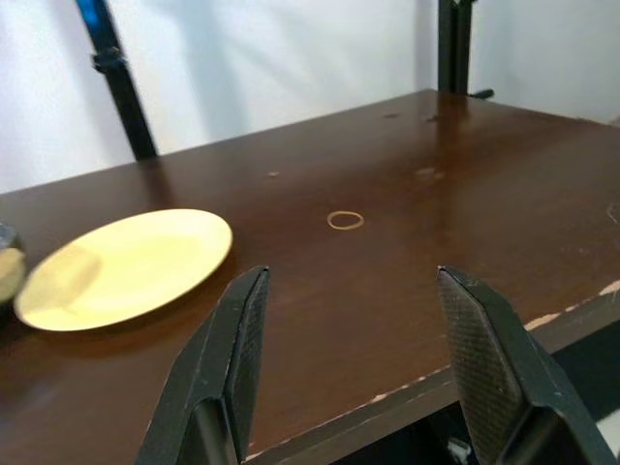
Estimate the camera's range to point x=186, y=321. It's 11.5 in away.
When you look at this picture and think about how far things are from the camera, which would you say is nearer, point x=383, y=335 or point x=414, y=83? Closer: point x=383, y=335
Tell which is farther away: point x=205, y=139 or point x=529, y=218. The more distant is point x=205, y=139.
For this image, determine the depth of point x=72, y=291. Close to 13.7 in.
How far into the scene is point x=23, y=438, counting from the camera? 8.9 in from the camera.
